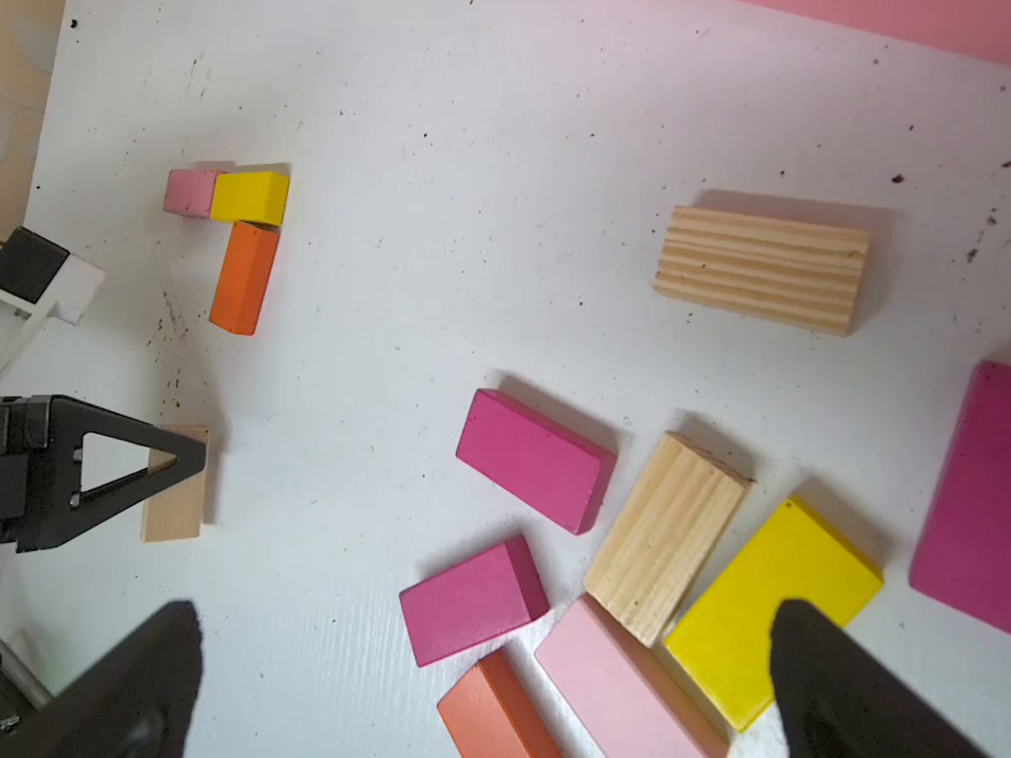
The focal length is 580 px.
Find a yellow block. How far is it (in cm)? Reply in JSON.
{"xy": [794, 562], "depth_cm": 16.9}
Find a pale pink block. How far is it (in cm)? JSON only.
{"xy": [640, 715], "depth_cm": 18.6}
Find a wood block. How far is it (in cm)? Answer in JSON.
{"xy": [749, 265], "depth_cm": 18.8}
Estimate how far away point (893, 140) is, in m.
0.183
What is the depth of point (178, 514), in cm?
33.9
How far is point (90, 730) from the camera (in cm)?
7.2
